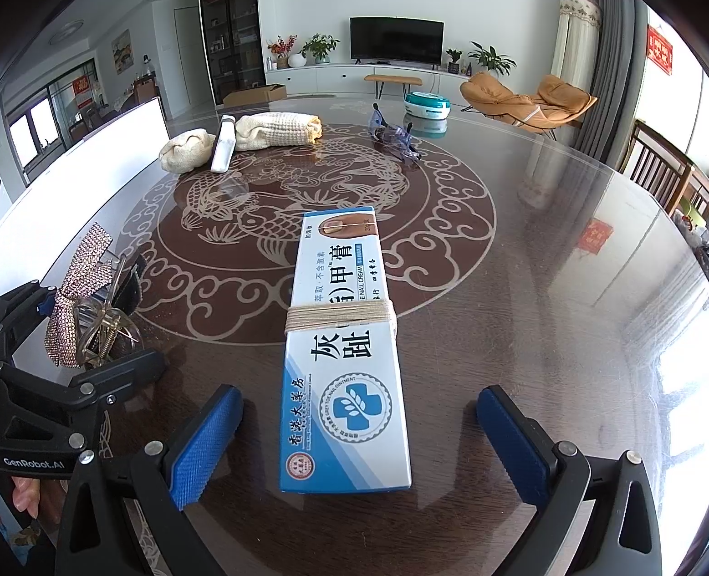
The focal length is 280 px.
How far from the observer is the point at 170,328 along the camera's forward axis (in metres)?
0.135

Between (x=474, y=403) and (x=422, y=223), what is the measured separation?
12.4cm

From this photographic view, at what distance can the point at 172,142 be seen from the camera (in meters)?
0.225

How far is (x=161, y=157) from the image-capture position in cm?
23.3

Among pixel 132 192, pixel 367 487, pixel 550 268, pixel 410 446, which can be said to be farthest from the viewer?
pixel 132 192

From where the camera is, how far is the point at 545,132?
132.5cm

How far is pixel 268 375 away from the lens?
0.118m

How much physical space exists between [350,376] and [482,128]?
444 mm

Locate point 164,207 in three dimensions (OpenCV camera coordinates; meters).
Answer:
(-0.188, -0.083, 0.223)

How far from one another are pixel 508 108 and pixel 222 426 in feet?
5.956

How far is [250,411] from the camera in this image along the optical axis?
107 millimetres

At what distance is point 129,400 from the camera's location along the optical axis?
105mm

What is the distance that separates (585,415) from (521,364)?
1.96 inches

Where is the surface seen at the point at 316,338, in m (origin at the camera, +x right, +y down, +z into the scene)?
(-0.014, 0.019, 0.102)

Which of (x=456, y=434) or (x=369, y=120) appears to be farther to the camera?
(x=369, y=120)

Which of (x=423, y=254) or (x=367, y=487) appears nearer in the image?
(x=367, y=487)

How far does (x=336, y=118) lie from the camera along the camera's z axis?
359mm

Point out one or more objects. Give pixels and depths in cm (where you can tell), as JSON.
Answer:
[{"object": "bow clip", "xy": [79, 295]}, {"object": "glass-topped table", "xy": [534, 268]}, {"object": "blue-and-white ointment box", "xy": [348, 359], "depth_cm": 9.6}]
